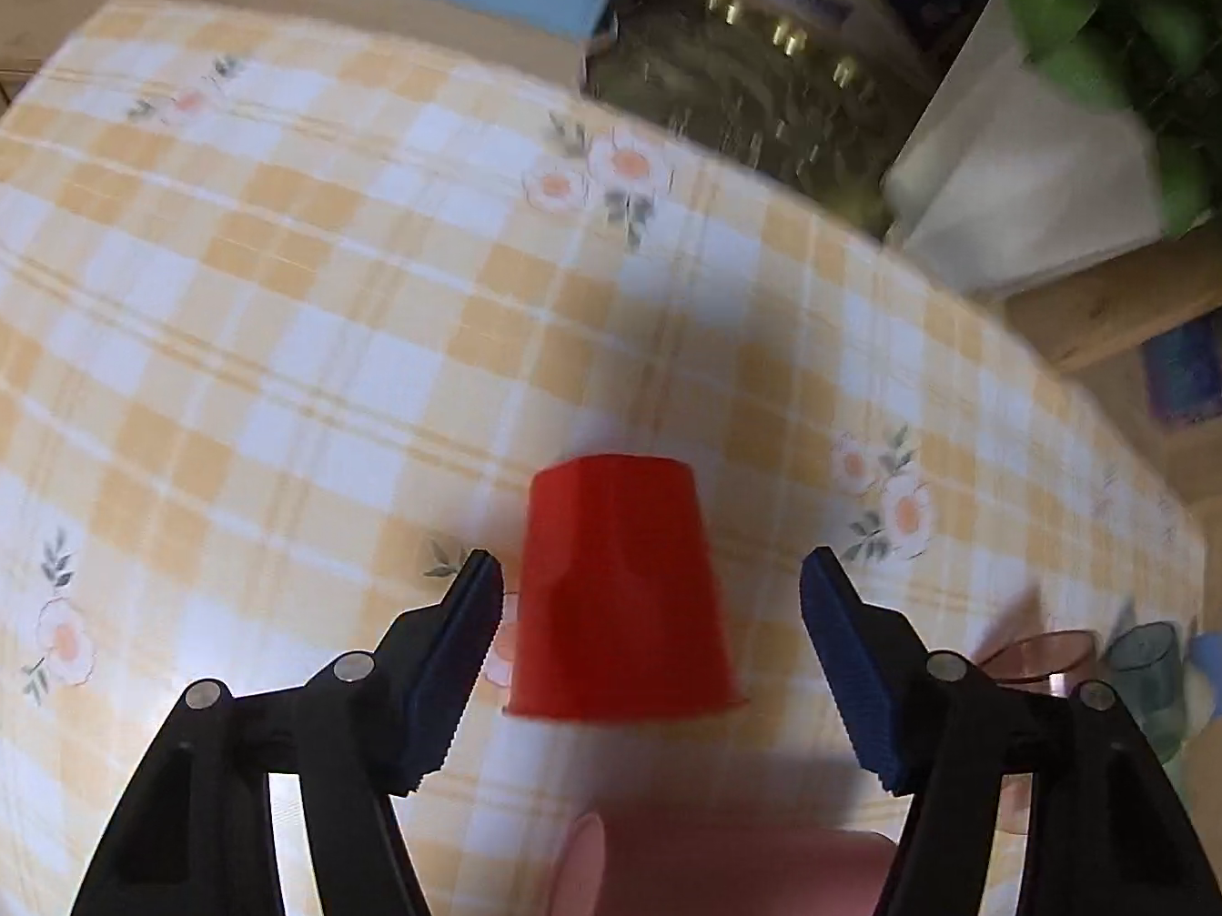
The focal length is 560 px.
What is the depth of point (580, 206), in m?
0.216
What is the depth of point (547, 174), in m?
0.215
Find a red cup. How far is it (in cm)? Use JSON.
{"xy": [619, 617], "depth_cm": 12.0}
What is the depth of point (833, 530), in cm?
21.7
